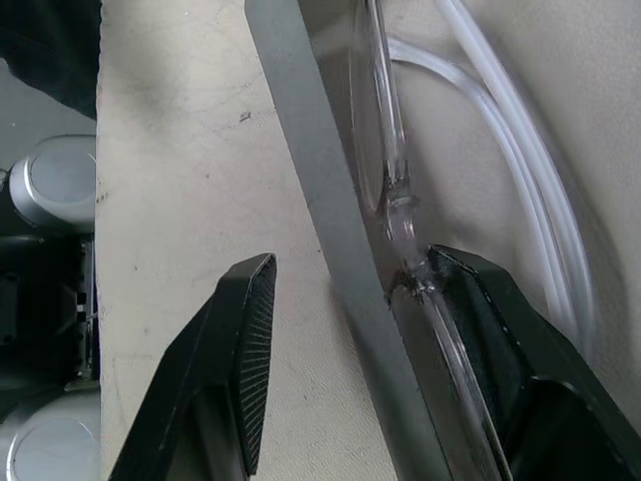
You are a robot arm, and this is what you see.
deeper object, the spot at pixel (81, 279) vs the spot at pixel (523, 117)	The spot at pixel (81, 279).
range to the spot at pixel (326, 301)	10.6 cm.
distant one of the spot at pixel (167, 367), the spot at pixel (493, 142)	The spot at pixel (493, 142).
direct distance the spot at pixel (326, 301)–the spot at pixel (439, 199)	4.3 cm.
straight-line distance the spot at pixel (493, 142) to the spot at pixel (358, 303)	6.0 cm.
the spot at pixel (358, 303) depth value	9.4 cm.
